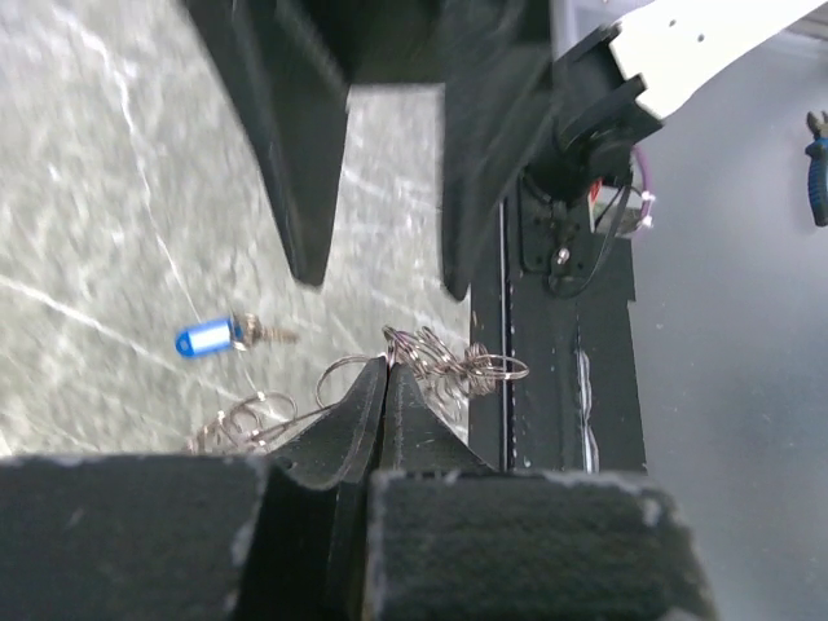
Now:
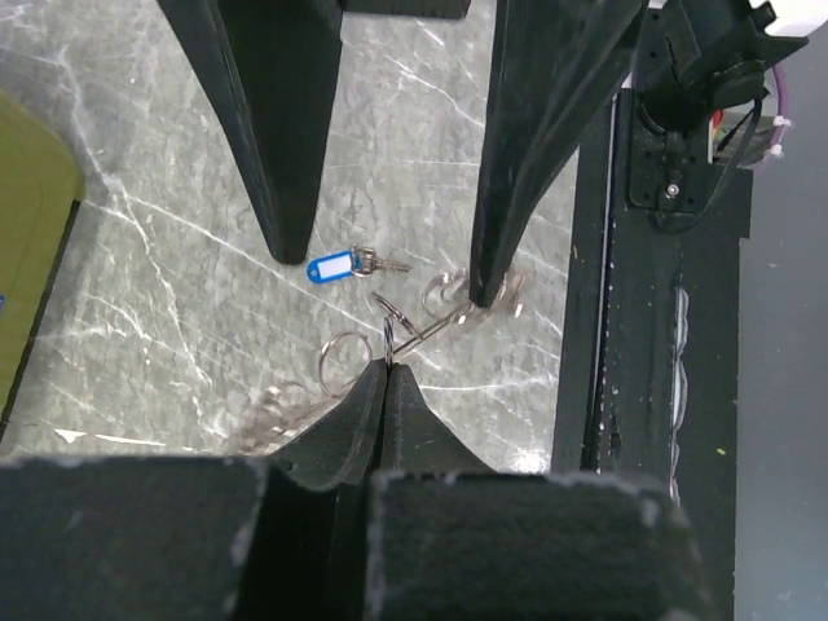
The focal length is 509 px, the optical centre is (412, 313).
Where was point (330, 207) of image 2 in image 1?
[206, 271]
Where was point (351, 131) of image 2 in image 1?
[232, 192]
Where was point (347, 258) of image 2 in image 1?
[225, 326]
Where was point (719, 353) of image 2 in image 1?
[624, 416]
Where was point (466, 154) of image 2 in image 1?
[358, 218]
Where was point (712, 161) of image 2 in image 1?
[594, 230]
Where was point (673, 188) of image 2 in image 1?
[563, 252]
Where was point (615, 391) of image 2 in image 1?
[527, 463]
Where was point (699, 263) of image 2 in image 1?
[594, 325]
